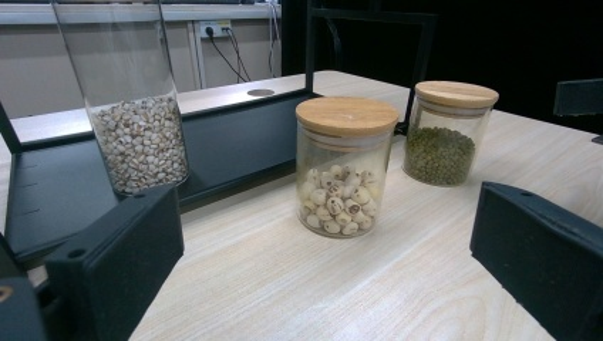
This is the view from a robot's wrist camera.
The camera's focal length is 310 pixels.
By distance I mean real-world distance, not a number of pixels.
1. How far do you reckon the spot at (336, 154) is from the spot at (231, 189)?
That's roughly 12.6 cm.
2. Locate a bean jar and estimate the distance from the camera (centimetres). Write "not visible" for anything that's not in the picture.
(448, 134), 27.4 cm
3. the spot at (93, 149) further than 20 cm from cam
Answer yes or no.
yes
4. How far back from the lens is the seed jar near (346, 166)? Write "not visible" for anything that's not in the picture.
Its depth is about 20.0 cm.
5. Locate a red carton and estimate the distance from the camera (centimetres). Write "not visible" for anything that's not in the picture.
not visible
